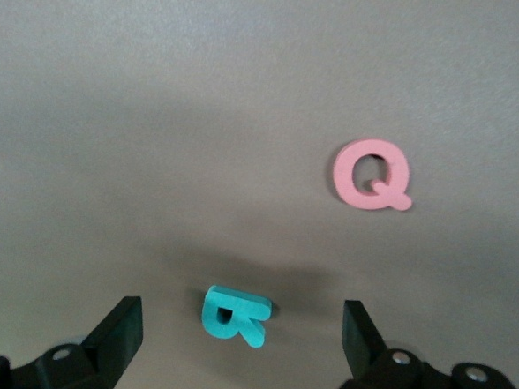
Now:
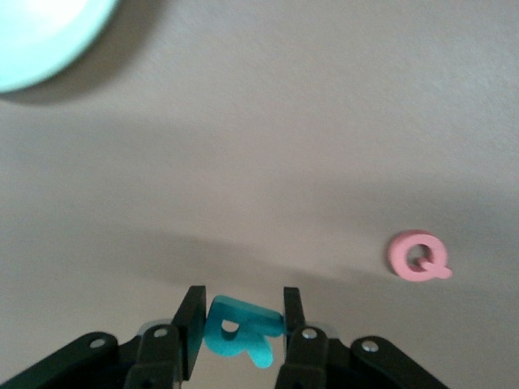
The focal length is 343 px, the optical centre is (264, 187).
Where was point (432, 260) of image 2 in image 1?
[387, 181]
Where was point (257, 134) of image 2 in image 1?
out of view
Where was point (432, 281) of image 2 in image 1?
[385, 212]
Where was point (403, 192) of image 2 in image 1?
[363, 80]
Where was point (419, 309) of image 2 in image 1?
[362, 253]
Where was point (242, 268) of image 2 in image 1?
[135, 160]
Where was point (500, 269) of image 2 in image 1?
[479, 211]
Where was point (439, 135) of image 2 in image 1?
[423, 1]
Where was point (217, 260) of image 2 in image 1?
[104, 144]
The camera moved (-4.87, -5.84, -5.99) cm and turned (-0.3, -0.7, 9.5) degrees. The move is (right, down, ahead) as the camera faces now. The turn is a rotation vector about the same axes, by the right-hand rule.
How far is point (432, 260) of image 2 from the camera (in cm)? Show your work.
In image 1: (387, 181)
Lens distortion: small
Without the rotation = (387, 181) rotated by (0.3, 0.7, -9.5) degrees = (389, 159)
Shift in y = 159 − 260 = -101 px
Pixels from centre = 159 − 187 = -28 px
Depth = (focal length × move down − pixels from centre × move ahead) ÷ shift = (343 × (-5.84) − (-28) × (-5.99)) ÷ (-101) = (-2003.12 − 167.72) ÷ (-101) = -2170.84 ÷ (-101) = 21.5 cm
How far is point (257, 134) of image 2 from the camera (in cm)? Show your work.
In image 1: out of view, so can't triangulate
Depth by eye ≈ 21.0 cm
